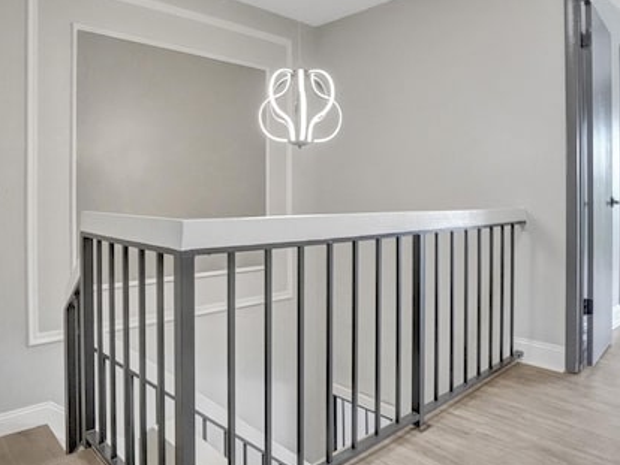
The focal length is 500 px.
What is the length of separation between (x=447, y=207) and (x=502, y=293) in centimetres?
70

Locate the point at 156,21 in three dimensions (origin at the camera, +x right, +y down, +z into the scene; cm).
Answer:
(-99, -137, 304)

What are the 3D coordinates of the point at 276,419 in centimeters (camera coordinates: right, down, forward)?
(-27, 142, 395)

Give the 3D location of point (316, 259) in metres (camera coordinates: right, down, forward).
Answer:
(0.05, 0.21, 4.14)

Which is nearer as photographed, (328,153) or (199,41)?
(199,41)

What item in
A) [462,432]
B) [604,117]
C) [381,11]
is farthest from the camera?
[381,11]

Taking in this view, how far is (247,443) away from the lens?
3401 millimetres

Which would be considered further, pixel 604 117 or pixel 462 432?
pixel 604 117

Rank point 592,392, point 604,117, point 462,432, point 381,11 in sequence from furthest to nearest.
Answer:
point 381,11
point 604,117
point 592,392
point 462,432

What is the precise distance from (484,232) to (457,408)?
1.18 metres

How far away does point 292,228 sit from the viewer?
4.81 feet

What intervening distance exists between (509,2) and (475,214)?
1.37 m

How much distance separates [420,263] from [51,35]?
2298 millimetres

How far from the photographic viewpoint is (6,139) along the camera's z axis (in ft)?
8.11

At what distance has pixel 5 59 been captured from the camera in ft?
7.99

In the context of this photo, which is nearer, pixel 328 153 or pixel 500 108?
pixel 500 108

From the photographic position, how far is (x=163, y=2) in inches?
120

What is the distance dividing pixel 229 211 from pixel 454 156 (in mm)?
1575

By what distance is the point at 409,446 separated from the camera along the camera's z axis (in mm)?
1901

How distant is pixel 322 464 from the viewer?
5.58 ft

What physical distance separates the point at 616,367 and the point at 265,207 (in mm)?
2400

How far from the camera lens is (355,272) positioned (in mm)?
1722

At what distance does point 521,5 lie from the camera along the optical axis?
2.79 m
